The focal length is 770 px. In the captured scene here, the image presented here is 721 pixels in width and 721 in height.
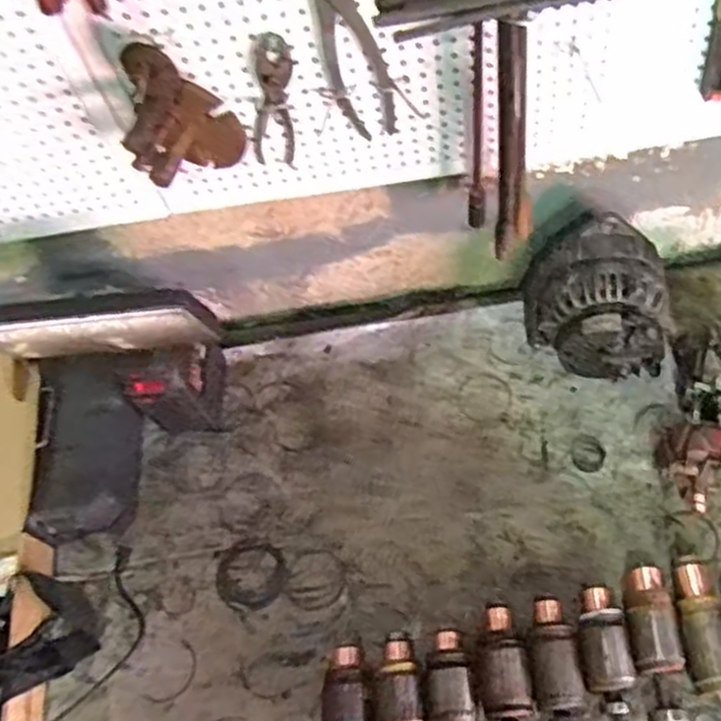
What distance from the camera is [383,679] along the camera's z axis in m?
0.782

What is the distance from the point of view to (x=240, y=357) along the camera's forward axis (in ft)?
3.504

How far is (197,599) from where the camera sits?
35.73 inches

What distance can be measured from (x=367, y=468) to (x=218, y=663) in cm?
27.0

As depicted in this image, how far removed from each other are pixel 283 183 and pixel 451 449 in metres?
0.368

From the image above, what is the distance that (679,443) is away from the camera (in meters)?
0.819

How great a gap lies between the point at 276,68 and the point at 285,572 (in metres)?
0.546

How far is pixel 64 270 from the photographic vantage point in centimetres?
100.3

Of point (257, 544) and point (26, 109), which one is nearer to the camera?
point (26, 109)

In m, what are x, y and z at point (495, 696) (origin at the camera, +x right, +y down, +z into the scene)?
(0.138, 0.343, 0.767)

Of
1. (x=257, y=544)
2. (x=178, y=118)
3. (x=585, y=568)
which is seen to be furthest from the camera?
(x=257, y=544)

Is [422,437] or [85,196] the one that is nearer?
[85,196]

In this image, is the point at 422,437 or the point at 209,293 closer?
the point at 422,437

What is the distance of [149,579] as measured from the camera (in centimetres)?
93.1

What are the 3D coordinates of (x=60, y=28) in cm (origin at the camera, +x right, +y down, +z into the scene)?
(-24.6, -27.6, 67.8)

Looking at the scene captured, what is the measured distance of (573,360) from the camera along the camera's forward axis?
90.0cm

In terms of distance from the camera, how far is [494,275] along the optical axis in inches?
42.39

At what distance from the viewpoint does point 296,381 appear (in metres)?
1.030

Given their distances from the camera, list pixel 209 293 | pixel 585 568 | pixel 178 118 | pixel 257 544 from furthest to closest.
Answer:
pixel 209 293 > pixel 257 544 > pixel 585 568 > pixel 178 118

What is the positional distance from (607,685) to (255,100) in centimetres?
66.9

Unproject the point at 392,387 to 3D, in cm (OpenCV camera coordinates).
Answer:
(4.4, 3.5, 99.1)

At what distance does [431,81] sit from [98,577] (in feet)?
2.215

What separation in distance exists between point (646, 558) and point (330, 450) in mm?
398
